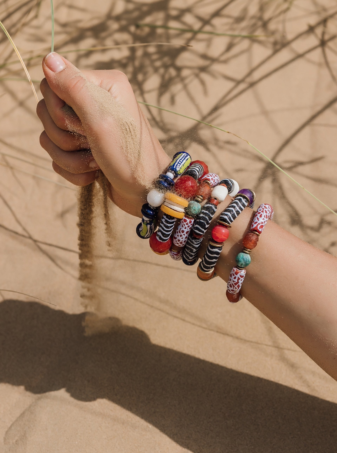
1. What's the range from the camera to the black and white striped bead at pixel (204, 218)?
33.3 centimeters
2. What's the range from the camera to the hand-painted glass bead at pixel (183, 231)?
33.8 centimeters
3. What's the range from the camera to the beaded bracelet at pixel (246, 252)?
33.1 centimeters
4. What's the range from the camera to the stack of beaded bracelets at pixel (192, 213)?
33.4 centimeters
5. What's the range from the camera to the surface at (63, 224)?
48.5 centimeters
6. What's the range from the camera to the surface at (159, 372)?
39.2 centimeters
